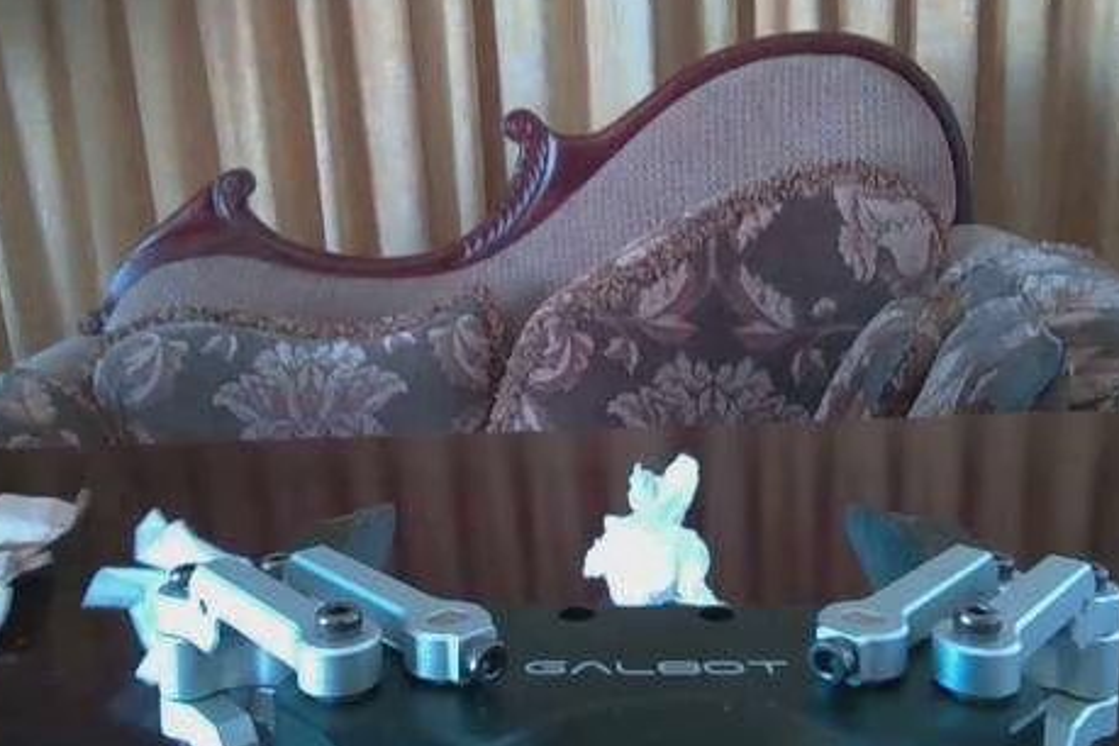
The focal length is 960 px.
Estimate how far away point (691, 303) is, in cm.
153.1
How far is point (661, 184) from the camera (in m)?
1.717
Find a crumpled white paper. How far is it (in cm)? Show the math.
Pixel: (654, 537)
Edges: (591, 547), (693, 531)
Span in the image = √((693 − 591)² + (547 − 531)²) = 103 px
Actual span ≈ 4.7 cm
Distance = focal length × actual span / span in the image = 960 × 4.7 / 103 = 43.8 cm
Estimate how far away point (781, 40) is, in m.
1.725
